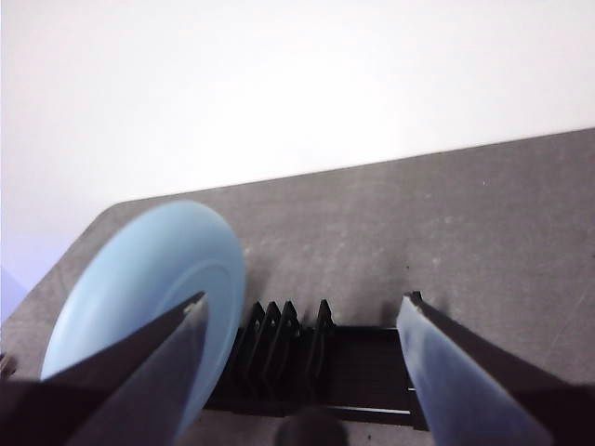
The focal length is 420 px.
sideways move to the rack seen at (372,372) (inches; count left as positive) = -3
Vertical direction from the gripper's centerline to the rack seen at (372,372) in wrist view = down
the rack seen at (372,372) depth along approach from fingertips (inches) = 11
